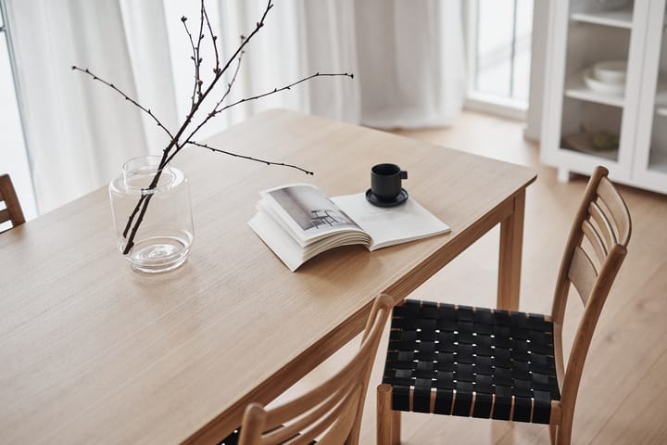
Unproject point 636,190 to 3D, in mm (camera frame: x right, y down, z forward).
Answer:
(1303, -137, 3490)

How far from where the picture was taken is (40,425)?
1341mm

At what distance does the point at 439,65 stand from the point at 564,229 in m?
1.33

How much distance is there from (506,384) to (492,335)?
0.56 ft

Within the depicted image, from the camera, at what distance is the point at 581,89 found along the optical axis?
11.4 ft

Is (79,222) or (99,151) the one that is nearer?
(79,222)

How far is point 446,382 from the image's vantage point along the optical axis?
1793mm

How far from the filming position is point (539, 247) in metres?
3.13

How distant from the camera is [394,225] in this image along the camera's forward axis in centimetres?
189

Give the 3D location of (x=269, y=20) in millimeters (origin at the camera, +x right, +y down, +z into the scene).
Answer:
(-284, -889, 3584)

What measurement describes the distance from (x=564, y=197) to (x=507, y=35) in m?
1.18

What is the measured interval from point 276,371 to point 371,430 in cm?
91

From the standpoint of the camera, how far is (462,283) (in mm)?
2934

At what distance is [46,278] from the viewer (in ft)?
5.70

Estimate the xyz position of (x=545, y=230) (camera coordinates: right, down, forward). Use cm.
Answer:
(85, 3, 325)

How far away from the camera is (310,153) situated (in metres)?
2.27

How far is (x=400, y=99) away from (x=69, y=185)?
1931 mm

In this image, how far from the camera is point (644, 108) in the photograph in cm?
325

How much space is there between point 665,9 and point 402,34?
1.40 metres

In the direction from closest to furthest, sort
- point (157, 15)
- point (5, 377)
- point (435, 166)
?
point (5, 377) < point (435, 166) < point (157, 15)

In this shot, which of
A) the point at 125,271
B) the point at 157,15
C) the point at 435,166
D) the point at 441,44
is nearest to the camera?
the point at 125,271

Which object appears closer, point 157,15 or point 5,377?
point 5,377

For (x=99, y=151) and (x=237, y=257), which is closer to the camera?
(x=237, y=257)
